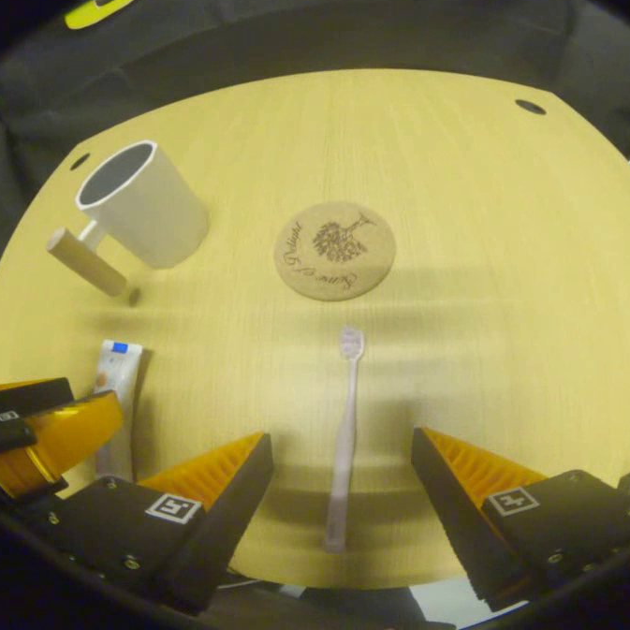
- Judging by the image, how wide do you think the round cork coaster is? Tell me briefly.
- Maybe 9.6 cm.
- Is the cup or is the toothpaste the farther one from the camera? Tell me briefly.
- The toothpaste is the farther one.
